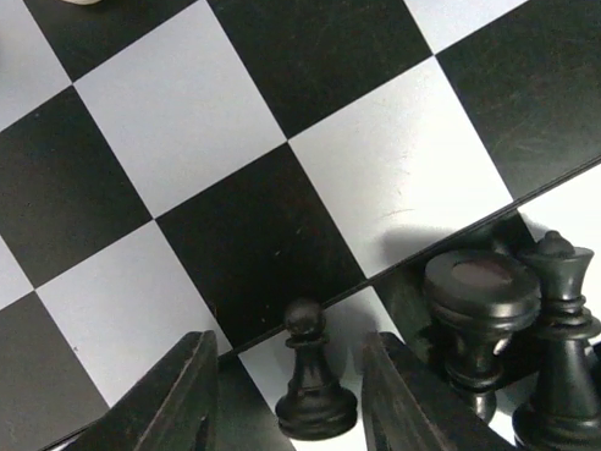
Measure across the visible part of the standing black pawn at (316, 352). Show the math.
Actual size: about 2.5 cm
Opposite edges: (316, 303), (316, 440)
Apparent size = 440 - 303 = 137 px
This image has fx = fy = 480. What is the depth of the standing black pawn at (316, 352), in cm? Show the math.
Distance = focal length * actual size / apparent size = 480 * 2.5 / 137 = 8.8 cm
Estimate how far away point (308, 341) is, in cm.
9.0
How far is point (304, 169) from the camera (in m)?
0.093
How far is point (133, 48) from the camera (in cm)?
9.3
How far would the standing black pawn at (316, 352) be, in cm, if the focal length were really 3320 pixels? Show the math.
Distance = focal length * actual size / apparent size = 3320 * 2.5 / 137 = 60.6 cm
